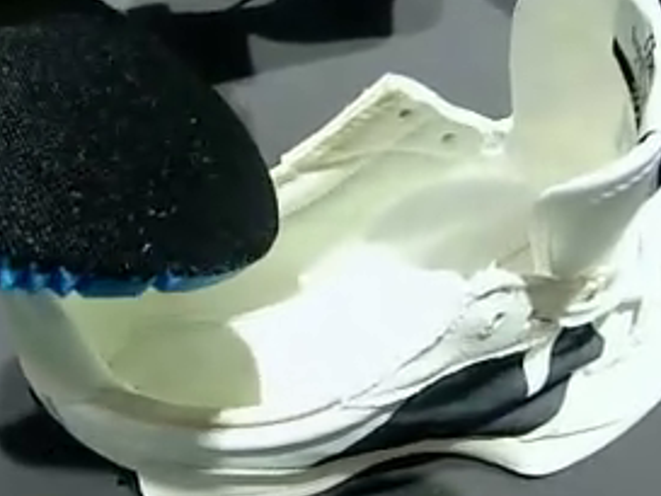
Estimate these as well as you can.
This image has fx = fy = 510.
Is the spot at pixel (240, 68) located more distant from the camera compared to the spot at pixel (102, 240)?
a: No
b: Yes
b
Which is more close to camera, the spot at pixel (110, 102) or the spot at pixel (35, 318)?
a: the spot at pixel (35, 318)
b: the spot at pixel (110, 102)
b
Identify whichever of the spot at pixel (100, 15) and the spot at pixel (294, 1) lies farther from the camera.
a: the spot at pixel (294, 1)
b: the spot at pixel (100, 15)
a
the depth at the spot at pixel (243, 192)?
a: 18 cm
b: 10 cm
b
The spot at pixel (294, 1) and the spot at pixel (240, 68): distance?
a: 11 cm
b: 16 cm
a
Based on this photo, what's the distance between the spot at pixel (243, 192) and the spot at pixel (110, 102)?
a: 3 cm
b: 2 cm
a
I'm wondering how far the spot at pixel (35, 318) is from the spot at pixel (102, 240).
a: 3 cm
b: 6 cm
b
